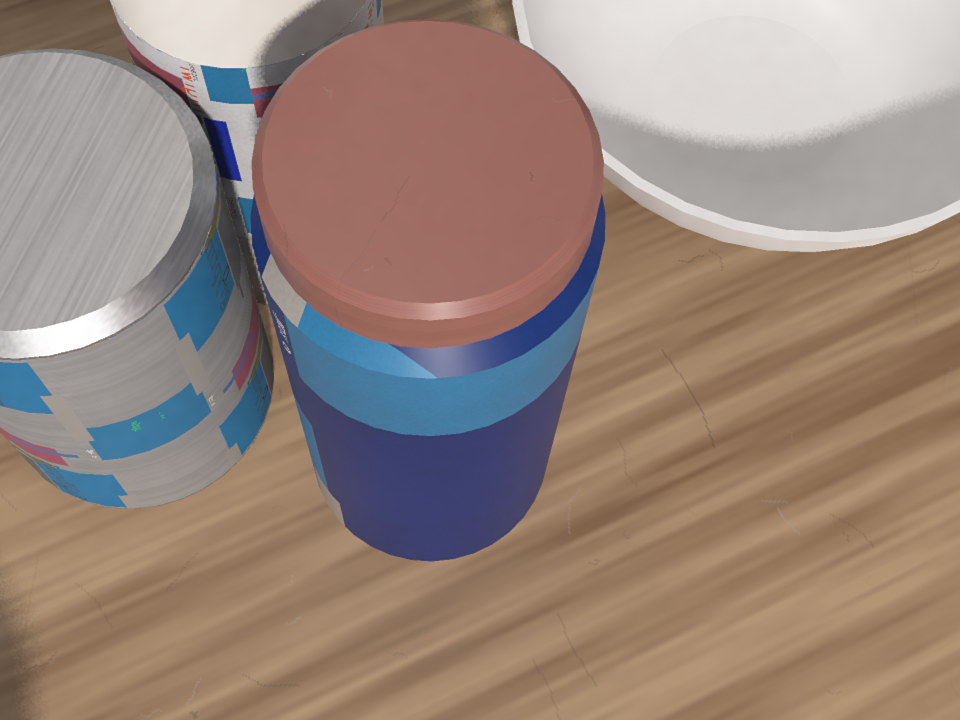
Question: What's the additional depth of the can at 120,287 compared with the jar at 428,273? Answer in cm.
Answer: 4.4 cm

Question: Note to self: check how much farther pixel 144,503 is from the camera than pixel 1,280. Answer in cm.
Answer: 8.8 cm

Question: how far is the jar at 428,273 from the can at 120,287 in real life
Answer in cm.
Answer: 7.7 cm

